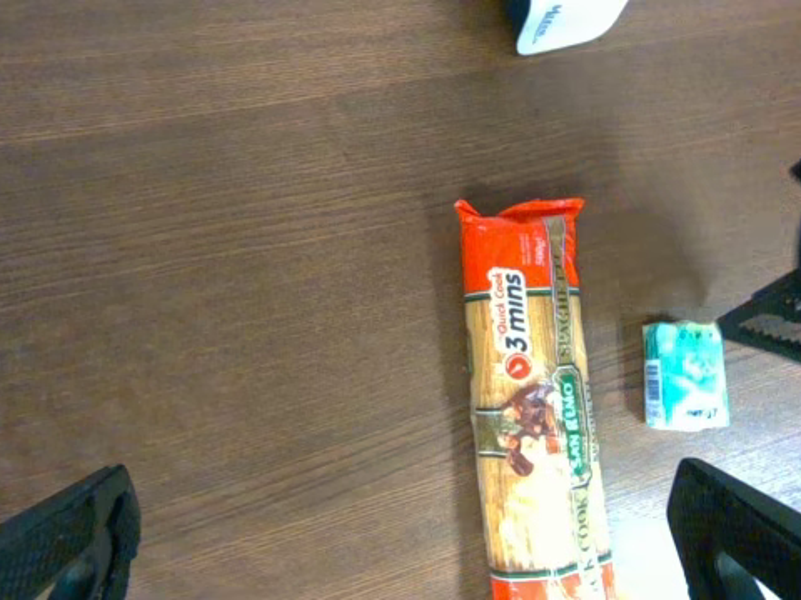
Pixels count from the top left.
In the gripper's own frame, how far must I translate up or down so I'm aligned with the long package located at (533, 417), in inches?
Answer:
5.9 inches down
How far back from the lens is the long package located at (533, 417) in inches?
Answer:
13.9 inches
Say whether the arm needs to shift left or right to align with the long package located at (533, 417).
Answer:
right
